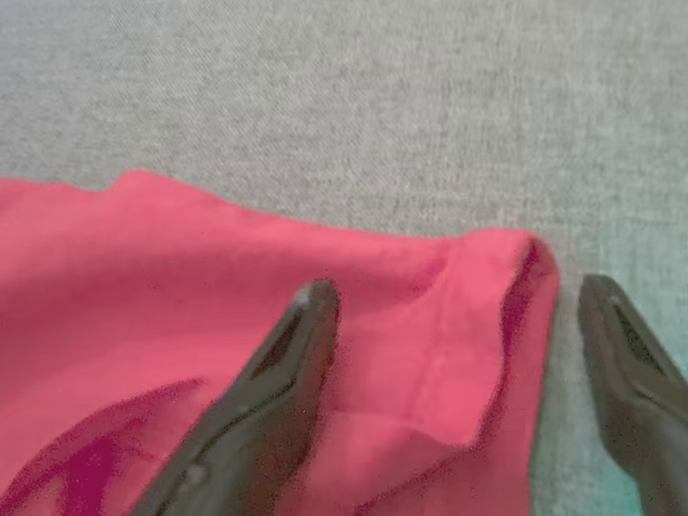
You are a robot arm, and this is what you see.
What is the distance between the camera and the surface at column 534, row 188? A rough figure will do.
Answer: 4 in
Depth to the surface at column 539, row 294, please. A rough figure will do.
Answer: 4 in
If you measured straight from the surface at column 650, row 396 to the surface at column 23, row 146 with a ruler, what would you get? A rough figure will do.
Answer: 7 in
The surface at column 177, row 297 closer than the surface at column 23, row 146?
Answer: yes
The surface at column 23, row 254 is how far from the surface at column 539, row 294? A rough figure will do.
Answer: 4 in
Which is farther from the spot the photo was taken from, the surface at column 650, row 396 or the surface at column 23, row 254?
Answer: the surface at column 23, row 254
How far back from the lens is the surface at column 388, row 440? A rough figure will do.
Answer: 4 in
